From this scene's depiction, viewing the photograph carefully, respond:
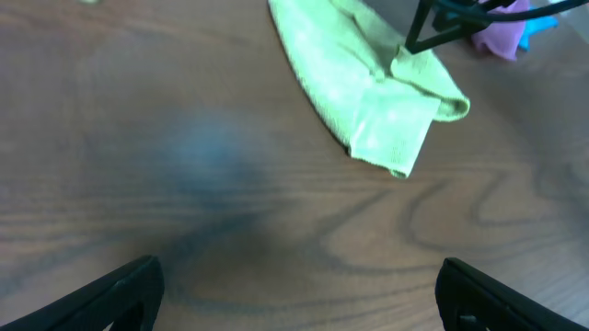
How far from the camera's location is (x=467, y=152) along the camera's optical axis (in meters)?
0.361

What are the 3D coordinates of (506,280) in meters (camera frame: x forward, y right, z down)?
(0.288, 0.204, 0.112)

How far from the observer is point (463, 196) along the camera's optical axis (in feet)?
1.058

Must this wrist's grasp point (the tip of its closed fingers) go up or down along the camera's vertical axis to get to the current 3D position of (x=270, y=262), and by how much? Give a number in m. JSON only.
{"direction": "down", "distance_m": 0.037}

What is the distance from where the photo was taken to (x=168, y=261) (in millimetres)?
194

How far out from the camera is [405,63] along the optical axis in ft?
1.180

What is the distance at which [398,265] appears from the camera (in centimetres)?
25.4

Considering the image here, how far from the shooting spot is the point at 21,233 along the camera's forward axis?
174mm

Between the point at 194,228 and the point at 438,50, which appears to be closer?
the point at 194,228

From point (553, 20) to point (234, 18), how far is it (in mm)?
619

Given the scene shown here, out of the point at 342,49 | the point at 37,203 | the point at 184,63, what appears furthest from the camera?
the point at 342,49

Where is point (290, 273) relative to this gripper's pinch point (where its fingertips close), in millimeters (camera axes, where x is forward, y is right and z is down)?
(123, -4, 45)

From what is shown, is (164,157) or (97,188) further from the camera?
(164,157)

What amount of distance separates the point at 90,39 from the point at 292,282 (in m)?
0.260

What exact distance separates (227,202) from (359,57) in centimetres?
24.6

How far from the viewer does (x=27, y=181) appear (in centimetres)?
18.7

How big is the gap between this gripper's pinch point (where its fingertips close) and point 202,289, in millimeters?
125

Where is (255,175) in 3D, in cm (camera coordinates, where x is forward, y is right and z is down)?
(24.6, -3.4, 0.8)

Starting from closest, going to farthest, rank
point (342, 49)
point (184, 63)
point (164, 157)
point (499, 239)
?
point (164, 157), point (184, 63), point (499, 239), point (342, 49)

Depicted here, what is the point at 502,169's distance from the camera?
370mm

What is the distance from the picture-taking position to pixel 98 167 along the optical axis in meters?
0.206

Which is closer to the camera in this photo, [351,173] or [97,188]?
[97,188]

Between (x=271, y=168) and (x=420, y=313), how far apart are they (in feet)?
0.553

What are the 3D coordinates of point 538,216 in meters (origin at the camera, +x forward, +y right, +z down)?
(0.351, 0.288, 0.060)

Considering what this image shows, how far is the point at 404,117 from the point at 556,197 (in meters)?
0.245

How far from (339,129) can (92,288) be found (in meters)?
0.253

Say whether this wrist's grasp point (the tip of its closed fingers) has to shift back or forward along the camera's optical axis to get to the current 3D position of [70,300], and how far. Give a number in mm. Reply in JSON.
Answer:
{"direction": "back", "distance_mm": 31}
